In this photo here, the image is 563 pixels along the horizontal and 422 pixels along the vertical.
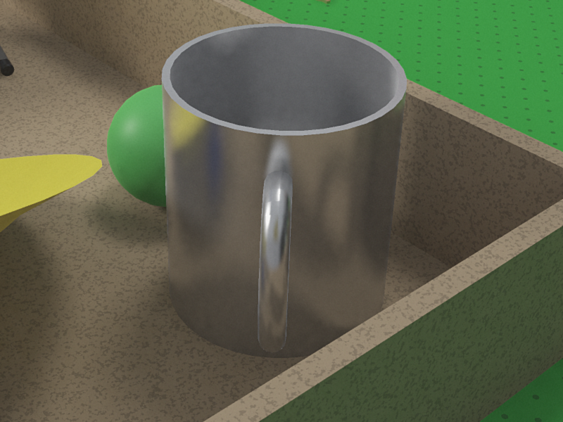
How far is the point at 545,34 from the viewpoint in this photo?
26.82 inches

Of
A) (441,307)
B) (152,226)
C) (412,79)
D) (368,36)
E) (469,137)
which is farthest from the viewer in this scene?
(368,36)

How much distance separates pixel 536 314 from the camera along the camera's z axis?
387mm

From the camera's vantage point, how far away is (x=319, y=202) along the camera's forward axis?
0.38m

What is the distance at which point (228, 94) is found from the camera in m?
0.44

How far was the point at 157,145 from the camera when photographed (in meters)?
0.46

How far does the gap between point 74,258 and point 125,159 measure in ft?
0.16

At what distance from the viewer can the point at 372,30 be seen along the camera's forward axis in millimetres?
679

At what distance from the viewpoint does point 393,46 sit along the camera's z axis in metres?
0.66

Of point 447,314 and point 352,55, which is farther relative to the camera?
point 352,55

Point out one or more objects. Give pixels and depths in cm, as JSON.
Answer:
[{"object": "mug", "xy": [279, 169], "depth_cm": 36.6}]

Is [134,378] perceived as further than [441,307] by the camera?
Yes

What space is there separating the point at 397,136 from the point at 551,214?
2.44 inches

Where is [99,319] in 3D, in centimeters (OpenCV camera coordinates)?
(-7.4, 4.4, 43.1)

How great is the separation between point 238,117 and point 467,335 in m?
0.15

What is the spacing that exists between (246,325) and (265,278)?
6.3 cm

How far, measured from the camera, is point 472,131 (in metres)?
0.43

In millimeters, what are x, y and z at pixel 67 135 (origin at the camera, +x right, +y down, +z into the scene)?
(-111, -39, 552)
